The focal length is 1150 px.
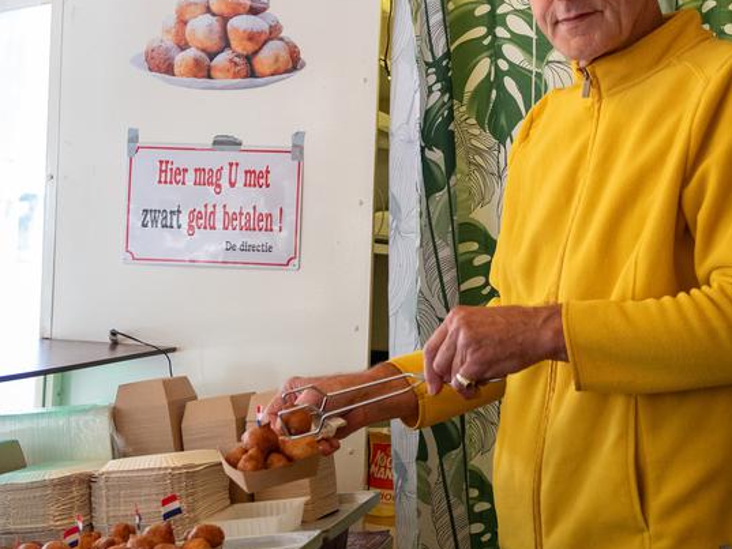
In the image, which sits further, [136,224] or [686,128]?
[136,224]

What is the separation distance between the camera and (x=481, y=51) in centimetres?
292

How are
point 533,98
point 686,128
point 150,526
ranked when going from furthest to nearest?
point 533,98, point 150,526, point 686,128

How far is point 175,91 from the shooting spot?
10.3ft

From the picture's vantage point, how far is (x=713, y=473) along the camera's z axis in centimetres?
150

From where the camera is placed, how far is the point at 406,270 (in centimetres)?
287

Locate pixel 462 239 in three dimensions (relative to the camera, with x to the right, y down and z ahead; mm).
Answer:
(249, -91, 2946)

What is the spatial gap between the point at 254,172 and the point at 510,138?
70 centimetres

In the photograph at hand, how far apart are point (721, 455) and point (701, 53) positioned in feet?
1.81

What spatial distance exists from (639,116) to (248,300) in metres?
1.70

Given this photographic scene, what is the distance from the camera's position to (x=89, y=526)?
2202 millimetres

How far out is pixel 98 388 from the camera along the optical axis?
3.25 metres

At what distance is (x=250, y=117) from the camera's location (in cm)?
309

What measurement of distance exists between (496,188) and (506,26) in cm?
42

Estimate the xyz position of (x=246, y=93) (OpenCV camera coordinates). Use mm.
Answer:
(-321, -487, 3090)

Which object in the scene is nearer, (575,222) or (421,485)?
(575,222)

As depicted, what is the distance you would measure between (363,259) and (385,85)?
1.52ft

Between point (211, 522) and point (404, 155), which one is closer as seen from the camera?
point (211, 522)

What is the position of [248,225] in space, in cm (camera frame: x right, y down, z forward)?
(-31, -13, 310)

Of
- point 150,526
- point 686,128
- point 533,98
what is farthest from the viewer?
point 533,98

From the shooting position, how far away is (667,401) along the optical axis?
1.52 metres

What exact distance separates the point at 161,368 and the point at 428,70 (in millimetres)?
1098

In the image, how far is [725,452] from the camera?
1.51m
